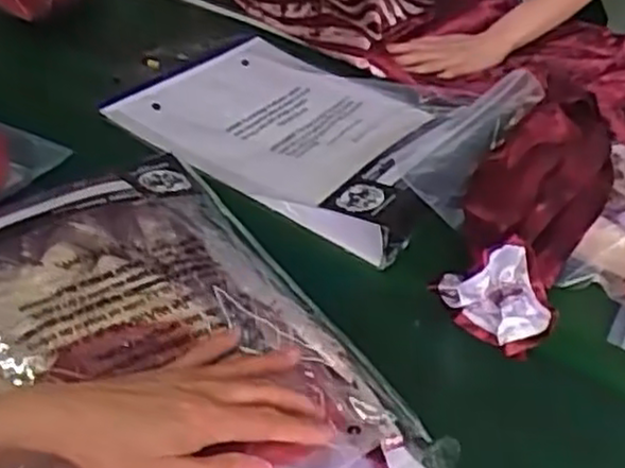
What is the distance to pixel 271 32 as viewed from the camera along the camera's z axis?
1.171 m

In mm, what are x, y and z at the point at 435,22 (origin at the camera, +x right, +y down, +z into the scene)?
(186, -320, 1194)

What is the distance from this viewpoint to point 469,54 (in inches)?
44.61

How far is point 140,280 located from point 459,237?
0.329 metres

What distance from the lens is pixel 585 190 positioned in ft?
2.540

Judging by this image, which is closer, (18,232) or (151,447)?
(151,447)

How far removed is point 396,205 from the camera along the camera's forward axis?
78.9 cm

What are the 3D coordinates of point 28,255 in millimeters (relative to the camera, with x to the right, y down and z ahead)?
(-227, 17, 637)

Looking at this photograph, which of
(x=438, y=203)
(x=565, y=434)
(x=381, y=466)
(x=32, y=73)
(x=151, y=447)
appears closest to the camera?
(x=151, y=447)

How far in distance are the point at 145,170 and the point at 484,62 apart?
0.611 m

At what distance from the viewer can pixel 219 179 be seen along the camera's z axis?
86.7 centimetres

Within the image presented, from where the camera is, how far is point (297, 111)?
97.3cm

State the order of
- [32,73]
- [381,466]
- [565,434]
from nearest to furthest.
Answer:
[381,466]
[565,434]
[32,73]

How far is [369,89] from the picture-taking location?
1.020 metres

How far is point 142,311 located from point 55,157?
281 mm

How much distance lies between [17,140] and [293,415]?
44.9 cm

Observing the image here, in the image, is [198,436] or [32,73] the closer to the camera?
[198,436]

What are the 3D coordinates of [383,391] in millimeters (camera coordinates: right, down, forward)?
(53, 117, 585)

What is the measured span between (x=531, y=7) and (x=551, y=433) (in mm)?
660

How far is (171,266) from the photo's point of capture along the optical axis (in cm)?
62.1

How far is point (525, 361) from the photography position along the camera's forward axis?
27.28 inches

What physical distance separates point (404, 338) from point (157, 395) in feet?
1.006

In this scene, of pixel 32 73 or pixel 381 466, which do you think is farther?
pixel 32 73
